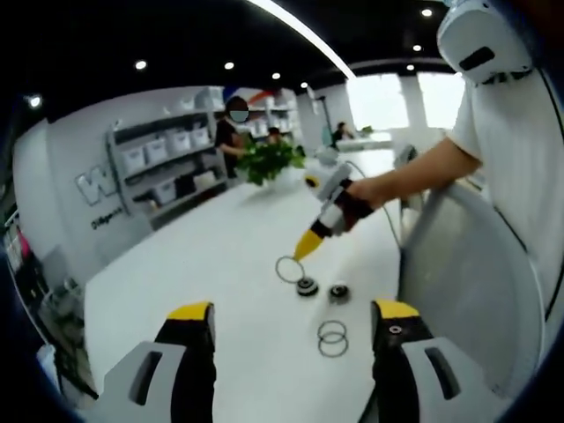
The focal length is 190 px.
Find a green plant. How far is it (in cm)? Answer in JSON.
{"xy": [263, 162], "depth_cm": 89.3}
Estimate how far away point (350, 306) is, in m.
0.28
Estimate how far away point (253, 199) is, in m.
1.00
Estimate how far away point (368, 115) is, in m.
4.25
